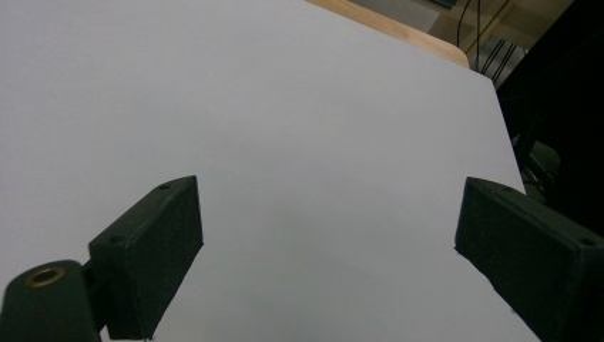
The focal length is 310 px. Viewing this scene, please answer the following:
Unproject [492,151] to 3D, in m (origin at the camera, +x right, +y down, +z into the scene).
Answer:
(0.169, -0.017, 0.273)

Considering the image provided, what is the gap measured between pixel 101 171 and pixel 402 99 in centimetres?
24.1

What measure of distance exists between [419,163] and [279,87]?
12.4cm

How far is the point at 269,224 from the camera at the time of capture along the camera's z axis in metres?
0.17

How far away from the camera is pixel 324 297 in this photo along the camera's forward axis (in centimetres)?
15.9

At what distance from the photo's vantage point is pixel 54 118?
0.582 ft

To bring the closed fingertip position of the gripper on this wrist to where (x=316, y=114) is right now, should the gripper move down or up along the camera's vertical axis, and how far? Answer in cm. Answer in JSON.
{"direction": "up", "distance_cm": 5.0}

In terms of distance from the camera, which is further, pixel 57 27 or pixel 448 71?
pixel 448 71

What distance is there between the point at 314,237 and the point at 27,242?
0.446 feet

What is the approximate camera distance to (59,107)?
18.2cm

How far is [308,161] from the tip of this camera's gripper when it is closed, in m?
0.10

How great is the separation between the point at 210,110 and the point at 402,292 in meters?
0.17

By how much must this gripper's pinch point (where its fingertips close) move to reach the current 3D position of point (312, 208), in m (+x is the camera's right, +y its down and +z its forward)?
(-0.002, 0.017, 0.076)

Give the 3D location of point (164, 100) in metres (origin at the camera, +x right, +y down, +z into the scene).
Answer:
(-0.092, -0.047, 0.207)

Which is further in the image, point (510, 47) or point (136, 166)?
point (510, 47)

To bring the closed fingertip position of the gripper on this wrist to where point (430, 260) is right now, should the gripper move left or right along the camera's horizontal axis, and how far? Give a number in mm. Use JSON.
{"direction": "right", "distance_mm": 71}

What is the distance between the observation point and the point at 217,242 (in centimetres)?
16.1

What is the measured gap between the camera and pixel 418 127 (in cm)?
26.4

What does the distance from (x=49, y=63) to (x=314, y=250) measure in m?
0.21

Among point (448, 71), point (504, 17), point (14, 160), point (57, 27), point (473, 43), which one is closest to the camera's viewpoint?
point (14, 160)

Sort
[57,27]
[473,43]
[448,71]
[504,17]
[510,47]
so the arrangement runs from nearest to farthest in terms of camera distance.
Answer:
[57,27] → [448,71] → [504,17] → [473,43] → [510,47]

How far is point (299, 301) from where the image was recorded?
15.5 centimetres

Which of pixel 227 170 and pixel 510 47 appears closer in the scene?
pixel 227 170

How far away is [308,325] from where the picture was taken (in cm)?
14.9

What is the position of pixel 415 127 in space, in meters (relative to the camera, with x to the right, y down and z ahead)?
(0.097, -0.037, 0.263)

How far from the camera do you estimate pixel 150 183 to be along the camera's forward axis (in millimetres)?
170

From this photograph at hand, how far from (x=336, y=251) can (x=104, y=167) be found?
0.14m
